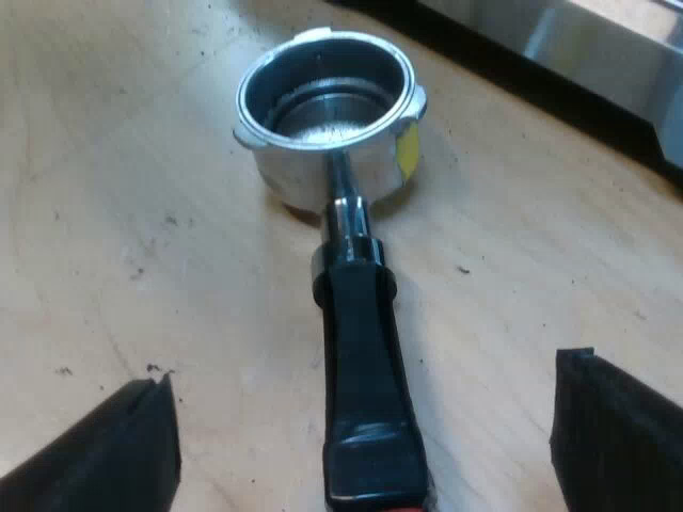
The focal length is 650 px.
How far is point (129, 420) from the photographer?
3.61 inches

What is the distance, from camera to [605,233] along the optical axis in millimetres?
232

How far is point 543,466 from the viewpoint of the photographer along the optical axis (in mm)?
187

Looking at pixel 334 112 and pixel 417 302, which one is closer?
pixel 417 302

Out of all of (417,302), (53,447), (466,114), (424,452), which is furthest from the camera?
(466,114)

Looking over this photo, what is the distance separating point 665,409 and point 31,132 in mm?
256

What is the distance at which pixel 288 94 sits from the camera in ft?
0.789

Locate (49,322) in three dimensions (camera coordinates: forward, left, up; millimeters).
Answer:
(215, 99, -18)

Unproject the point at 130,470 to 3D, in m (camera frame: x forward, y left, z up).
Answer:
(0.091, 0.030, -0.028)

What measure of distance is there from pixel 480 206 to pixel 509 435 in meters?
0.086

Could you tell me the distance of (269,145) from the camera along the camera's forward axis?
0.205 metres

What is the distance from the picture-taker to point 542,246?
0.752 ft

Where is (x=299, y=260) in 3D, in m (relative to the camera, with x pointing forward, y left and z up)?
(0.228, 0.018, 0.002)

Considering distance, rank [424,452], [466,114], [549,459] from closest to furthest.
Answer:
[424,452] → [549,459] → [466,114]

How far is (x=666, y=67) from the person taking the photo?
0.212 meters

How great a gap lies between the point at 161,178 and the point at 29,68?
0.092 meters

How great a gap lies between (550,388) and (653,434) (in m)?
0.127

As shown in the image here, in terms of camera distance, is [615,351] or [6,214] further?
[6,214]

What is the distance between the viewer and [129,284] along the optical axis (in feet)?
0.732

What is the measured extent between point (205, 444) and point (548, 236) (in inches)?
5.31

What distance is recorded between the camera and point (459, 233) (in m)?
0.233

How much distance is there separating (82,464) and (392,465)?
0.096 metres

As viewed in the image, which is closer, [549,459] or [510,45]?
[549,459]
